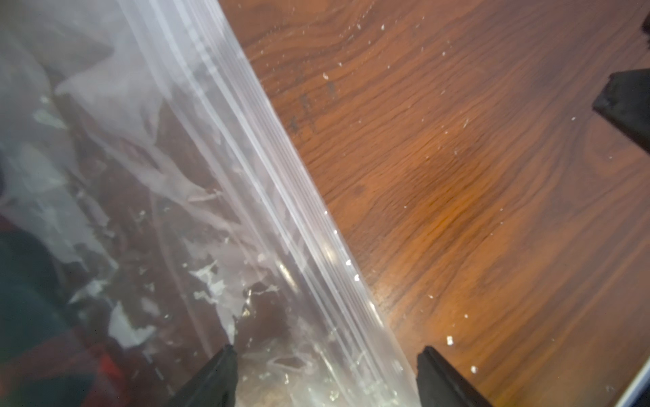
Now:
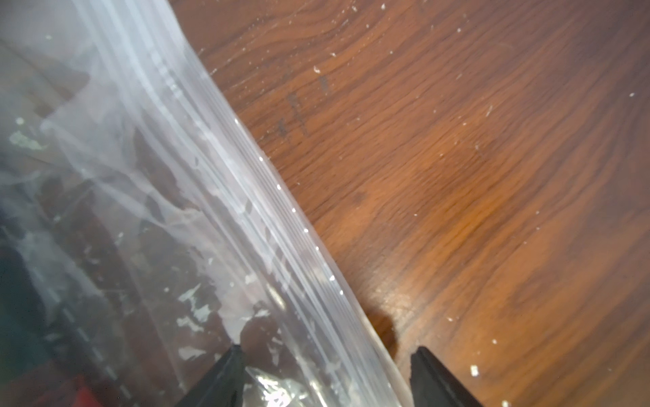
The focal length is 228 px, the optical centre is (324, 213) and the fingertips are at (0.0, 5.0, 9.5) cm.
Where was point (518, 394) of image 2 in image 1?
[484, 360]
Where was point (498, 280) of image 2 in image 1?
[470, 264]
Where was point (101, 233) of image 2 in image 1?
[123, 210]
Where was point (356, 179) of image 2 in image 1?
[357, 174]
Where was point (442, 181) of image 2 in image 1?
[428, 180]
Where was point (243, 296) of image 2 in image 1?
[256, 273]
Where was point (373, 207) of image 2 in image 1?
[370, 198]
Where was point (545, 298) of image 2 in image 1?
[505, 281]
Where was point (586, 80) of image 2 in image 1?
[541, 104]
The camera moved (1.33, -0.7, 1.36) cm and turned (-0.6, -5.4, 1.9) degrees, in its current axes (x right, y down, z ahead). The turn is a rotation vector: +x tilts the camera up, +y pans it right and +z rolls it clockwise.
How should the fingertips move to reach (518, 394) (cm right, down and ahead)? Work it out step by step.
Same point in image 1: (484, 360)
Lens distortion: small
Corrected for the turn = (484, 360) rotated by (0.6, 5.4, -1.9) degrees = (522, 362)
Shift in y = 362 - 394 = -32 px
Pixels from centre = 362 - 213 = 149 px
Depth = (focal length × move down - pixels from centre × move ahead) / shift = (228 × (-0.7) - 149 × 1.36) / (-32) = (-159.6 - 202.64) / (-32) = -362.24 / (-32) = 11.3 cm
Right of the camera ≈ 9.7 cm
Down from the camera ≈ 8.4 cm
Offset = (right, down, depth) - fingertips = (9.7, 8.4, 11.3) - (0.0, 5.0, 9.5) = (9.7, 3.4, 1.8) cm
Between the fingers? no
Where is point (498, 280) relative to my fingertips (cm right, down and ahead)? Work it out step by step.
Same point in image 1: (470, 264)
Lens distortion: small
Corrected for the turn = (470, 264) rotated by (0.6, 5.4, -1.9) degrees = (504, 259)
Shift in y = 259 - 280 = -21 px
Pixels from centre = 259 - 213 = 46 px
Depth = (focal length × move down - pixels from centre × move ahead) / shift = (228 × (-0.7) - 46 × 1.36) / (-21) = (-159.6 - 62.56) / (-21) = -222.16 / (-21) = 10.6 cm
Right of the camera ≈ 8.1 cm
Down from the camera ≈ 2.9 cm
Offset = (right, down, depth) - fingertips = (8.1, 2.9, 10.6) - (0.0, 5.0, 9.5) = (8.1, -2.1, 1.1) cm
Between the fingers? no
